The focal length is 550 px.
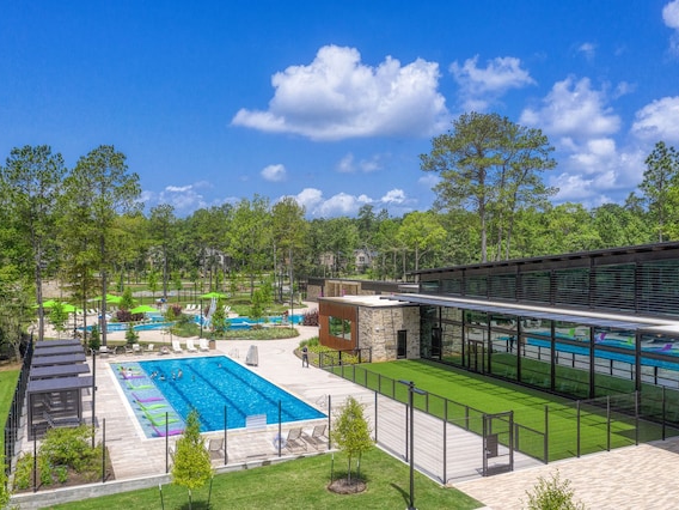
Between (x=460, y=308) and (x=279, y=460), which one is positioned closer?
(x=279, y=460)

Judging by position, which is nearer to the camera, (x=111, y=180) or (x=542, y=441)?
(x=542, y=441)

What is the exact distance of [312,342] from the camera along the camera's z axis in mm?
38887

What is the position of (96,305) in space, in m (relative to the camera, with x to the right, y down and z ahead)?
(-27.54, 5.76, 62.49)

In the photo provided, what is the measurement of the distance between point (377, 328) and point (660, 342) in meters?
15.9

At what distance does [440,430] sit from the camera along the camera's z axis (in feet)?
64.8

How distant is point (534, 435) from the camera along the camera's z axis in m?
17.1

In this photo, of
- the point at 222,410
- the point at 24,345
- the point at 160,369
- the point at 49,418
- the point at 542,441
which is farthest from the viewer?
the point at 24,345

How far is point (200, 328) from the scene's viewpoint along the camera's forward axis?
47279 mm

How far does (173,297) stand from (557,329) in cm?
6197

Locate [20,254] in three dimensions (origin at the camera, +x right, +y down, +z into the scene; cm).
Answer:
(-2148, -4, 3718)

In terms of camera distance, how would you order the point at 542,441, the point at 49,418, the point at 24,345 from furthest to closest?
the point at 24,345
the point at 49,418
the point at 542,441

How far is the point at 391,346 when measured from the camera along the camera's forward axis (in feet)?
109

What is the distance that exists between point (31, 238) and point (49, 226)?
1383 millimetres

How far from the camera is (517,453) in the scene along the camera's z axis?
56.9 feet

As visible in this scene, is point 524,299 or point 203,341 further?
point 203,341

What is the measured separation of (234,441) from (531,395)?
519 inches

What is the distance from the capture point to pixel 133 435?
20387mm

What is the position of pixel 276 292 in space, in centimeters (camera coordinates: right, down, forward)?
(-897, 539, 7916)

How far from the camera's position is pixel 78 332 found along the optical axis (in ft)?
147

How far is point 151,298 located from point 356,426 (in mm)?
65620

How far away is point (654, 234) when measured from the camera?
69995 mm

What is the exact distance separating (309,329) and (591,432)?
3223cm
